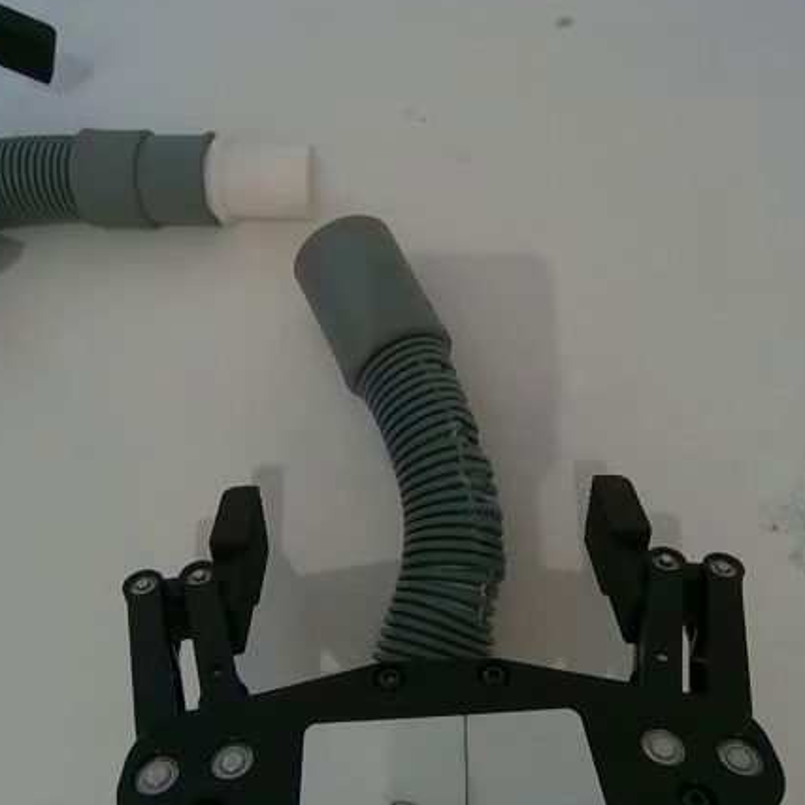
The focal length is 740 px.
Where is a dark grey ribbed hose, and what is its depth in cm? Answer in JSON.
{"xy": [385, 334], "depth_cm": 16.1}
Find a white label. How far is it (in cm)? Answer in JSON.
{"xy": [485, 798], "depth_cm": 9.7}
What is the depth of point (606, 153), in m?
0.205
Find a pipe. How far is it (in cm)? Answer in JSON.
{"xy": [117, 180], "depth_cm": 19.2}
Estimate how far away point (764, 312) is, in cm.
18.5
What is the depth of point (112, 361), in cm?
20.0
